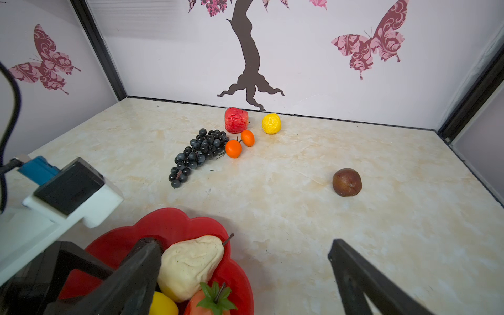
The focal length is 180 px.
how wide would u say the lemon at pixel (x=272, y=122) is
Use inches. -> approximately 2.1 in
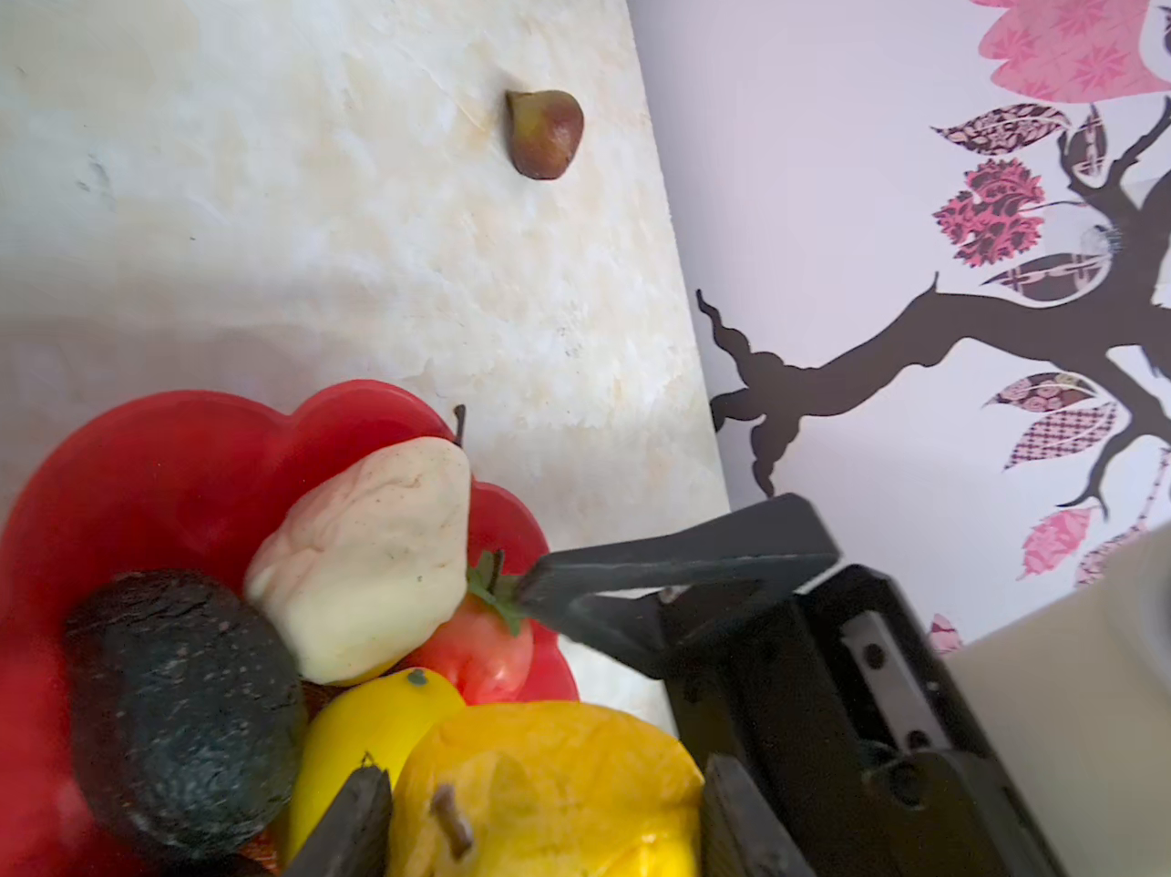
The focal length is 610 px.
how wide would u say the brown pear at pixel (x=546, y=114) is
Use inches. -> approximately 1.9 in
